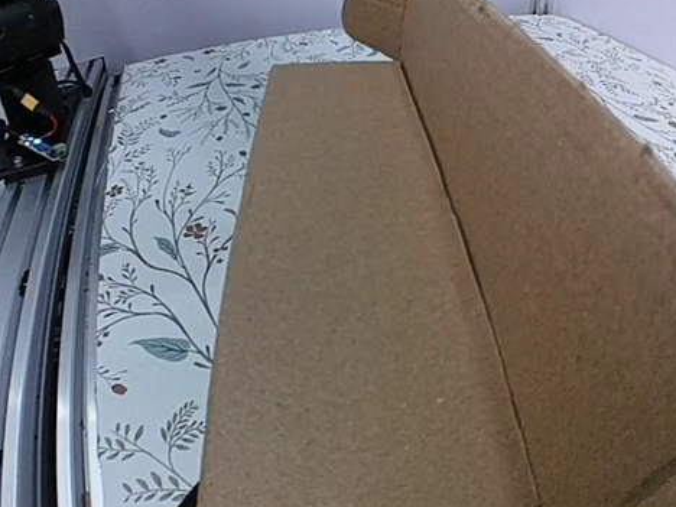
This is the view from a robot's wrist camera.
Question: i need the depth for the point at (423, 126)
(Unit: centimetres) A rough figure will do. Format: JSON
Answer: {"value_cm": 14}

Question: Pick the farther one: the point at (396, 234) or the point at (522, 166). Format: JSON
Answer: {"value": "point at (396, 234)"}

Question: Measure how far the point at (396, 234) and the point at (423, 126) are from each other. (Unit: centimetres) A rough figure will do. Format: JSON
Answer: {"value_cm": 5}

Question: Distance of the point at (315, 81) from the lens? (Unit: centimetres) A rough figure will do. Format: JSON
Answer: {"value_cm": 16}

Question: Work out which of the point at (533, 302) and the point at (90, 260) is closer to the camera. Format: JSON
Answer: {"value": "point at (533, 302)"}

